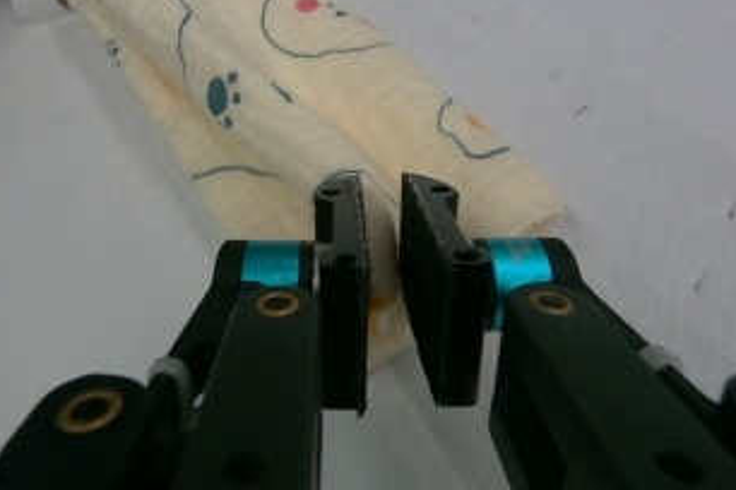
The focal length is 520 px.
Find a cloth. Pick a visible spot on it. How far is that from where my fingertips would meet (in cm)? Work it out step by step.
Where the fingertips would meet: at (367, 231), depth ≈ 11.2 cm
Cloth: at (289, 102), depth ≈ 13.4 cm
Forward = object depth − fingertip depth = 13.4 − 11.2 = 2.2 cm
Right of the fingertips ≈ -1.8 cm
Down from the fingertips ≈ -3.2 cm
Total distance = √(forward² + right² + down²) = √(2.2² + (-1.8)² + (-3.2)²) = 4.3 cm
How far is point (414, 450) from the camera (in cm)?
11.1
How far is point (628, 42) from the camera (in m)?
0.145
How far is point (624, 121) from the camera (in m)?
0.133
